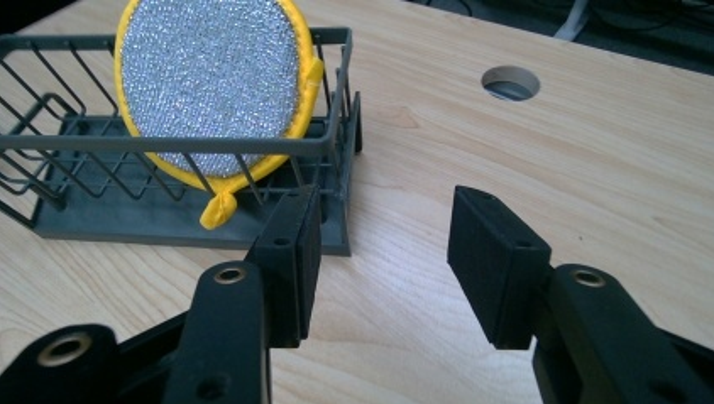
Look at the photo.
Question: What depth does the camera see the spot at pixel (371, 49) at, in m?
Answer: roughly 0.369 m

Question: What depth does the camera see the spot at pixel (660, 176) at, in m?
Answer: roughly 0.256 m

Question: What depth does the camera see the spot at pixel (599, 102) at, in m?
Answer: roughly 0.303 m

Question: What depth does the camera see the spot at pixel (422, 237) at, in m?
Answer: roughly 0.243 m

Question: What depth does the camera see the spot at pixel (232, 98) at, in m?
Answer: roughly 0.196 m

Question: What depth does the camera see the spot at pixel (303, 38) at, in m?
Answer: roughly 0.185 m

